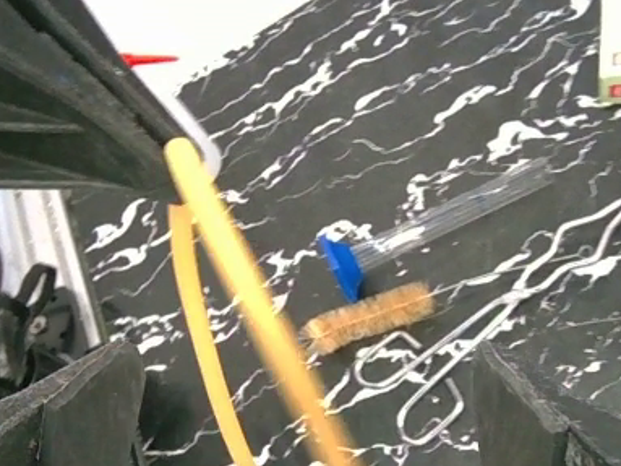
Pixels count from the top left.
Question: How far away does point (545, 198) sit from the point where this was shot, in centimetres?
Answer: 49.4 centimetres.

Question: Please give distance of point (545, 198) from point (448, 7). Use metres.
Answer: 0.214 metres.

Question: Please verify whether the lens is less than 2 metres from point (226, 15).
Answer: Yes.

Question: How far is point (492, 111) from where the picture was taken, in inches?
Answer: 21.5 inches.

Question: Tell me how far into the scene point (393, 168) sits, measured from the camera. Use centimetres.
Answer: 55.6 centimetres.

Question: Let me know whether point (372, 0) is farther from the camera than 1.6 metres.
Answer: No.

